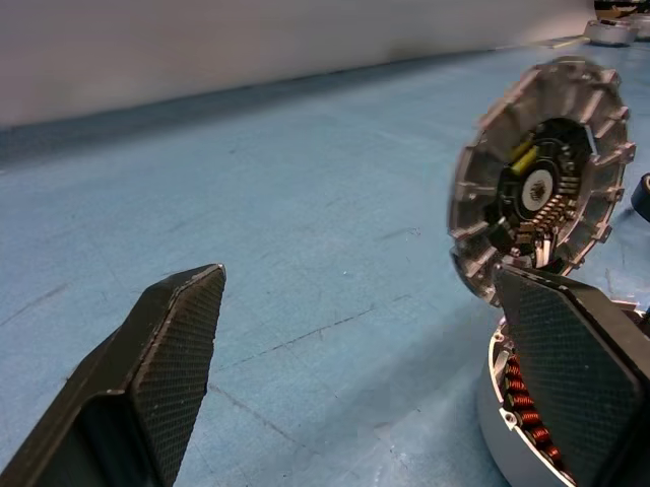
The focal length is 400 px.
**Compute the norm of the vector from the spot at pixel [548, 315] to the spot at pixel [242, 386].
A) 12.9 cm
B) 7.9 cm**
A)

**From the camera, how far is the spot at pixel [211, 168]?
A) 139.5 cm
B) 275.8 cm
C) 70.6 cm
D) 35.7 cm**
D)

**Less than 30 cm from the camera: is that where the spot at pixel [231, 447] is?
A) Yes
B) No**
A)

